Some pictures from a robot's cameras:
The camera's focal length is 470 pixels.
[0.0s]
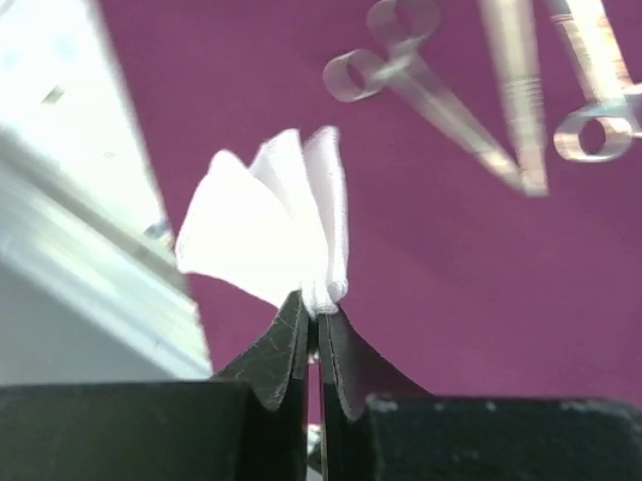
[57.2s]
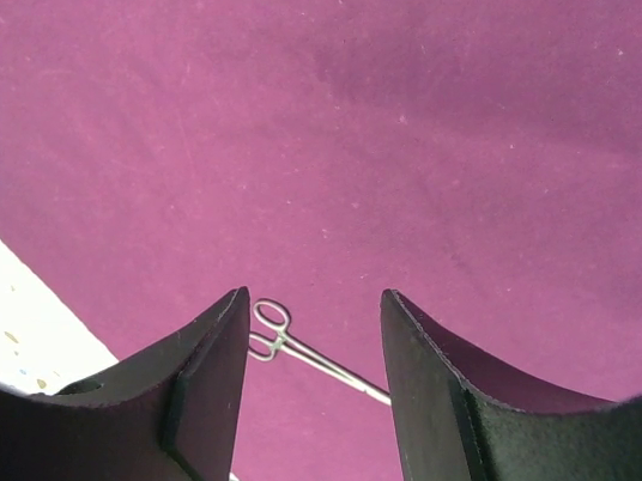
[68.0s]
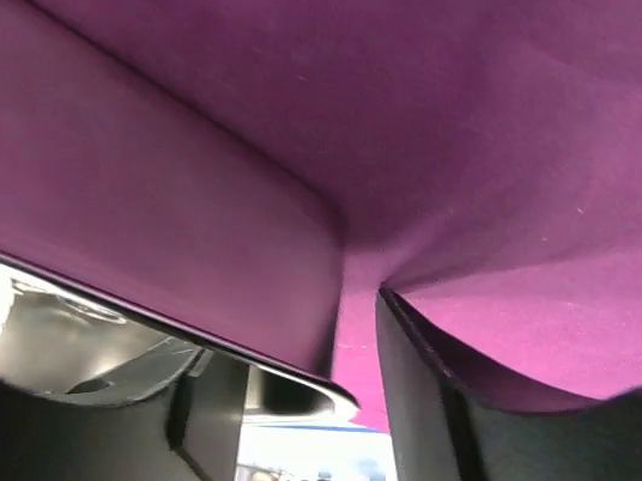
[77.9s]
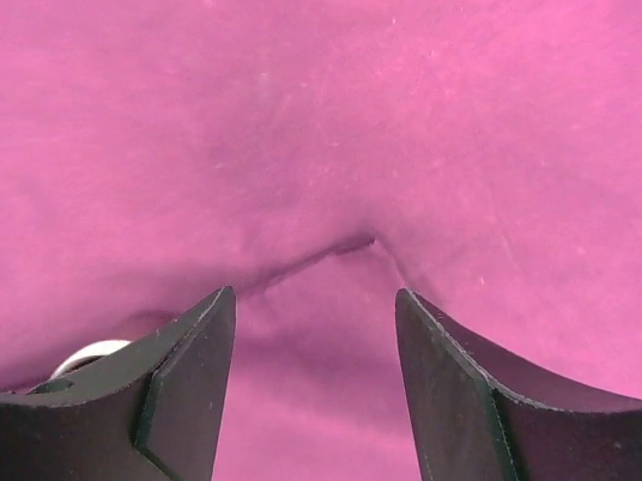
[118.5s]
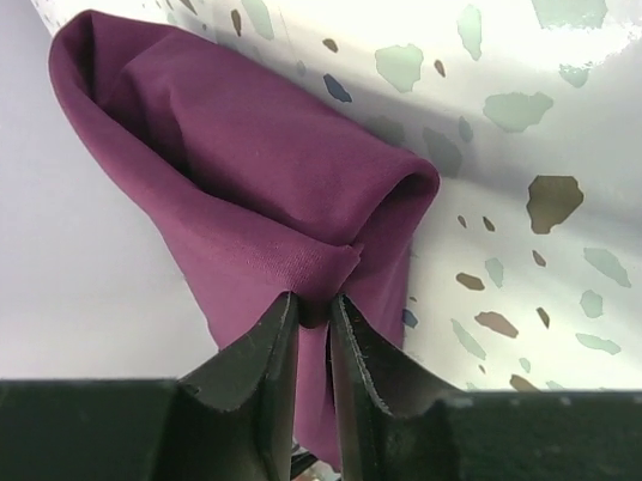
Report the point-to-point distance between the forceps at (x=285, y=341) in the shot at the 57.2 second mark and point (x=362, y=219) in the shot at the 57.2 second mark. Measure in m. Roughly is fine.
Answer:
Roughly 0.12 meters.
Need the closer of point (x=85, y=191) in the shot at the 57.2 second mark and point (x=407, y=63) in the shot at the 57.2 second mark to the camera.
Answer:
The nearer one is point (x=407, y=63) in the shot at the 57.2 second mark.
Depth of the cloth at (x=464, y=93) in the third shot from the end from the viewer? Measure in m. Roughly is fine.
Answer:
It's roughly 0.08 meters from the lens.
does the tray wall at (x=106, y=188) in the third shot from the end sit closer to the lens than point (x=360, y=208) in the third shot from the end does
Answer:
Yes
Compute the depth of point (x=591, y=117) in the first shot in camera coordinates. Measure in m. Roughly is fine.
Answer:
Roughly 0.23 meters.
